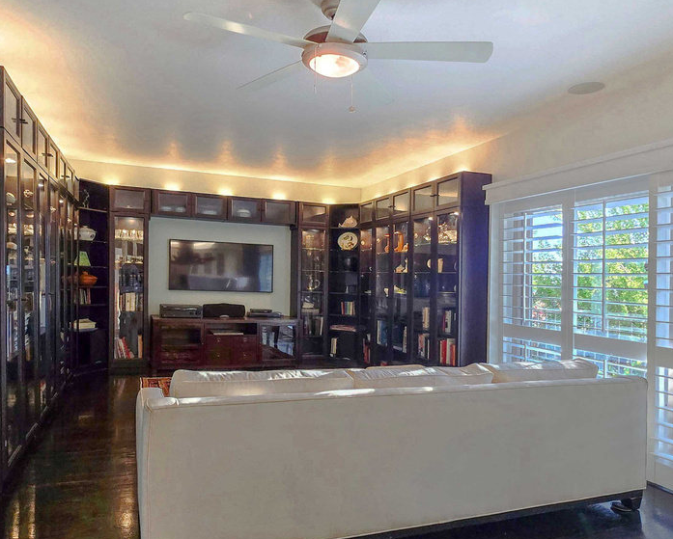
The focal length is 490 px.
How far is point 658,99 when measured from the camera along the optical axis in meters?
3.24

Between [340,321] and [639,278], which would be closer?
[639,278]

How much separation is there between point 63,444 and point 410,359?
3.50m

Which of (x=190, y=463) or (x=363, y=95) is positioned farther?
(x=363, y=95)

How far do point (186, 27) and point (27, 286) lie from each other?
196cm

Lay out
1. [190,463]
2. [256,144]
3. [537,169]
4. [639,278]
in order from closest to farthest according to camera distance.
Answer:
[190,463]
[639,278]
[537,169]
[256,144]

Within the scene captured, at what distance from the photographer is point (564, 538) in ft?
7.66

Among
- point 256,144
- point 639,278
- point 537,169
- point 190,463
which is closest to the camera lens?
point 190,463

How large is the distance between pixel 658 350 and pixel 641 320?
23 centimetres

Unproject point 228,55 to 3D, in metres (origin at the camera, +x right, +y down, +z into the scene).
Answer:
(-0.68, -1.34, 2.99)

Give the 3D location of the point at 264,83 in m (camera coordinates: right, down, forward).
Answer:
(-0.41, -1.05, 2.71)

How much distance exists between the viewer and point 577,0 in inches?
94.7

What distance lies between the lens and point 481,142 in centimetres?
490

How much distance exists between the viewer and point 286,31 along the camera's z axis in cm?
275

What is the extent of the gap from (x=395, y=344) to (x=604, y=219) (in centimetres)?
296

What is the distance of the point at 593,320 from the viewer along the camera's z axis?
3654 millimetres

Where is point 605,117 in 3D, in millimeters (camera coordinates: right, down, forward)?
(1944, -1107, 3618)

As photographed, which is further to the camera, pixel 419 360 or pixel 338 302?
pixel 338 302

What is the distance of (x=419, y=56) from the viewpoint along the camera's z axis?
2.32 m

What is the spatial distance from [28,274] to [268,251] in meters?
3.92

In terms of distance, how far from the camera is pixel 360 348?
22.3 ft

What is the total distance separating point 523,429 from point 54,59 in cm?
349

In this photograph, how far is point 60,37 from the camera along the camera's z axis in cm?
275
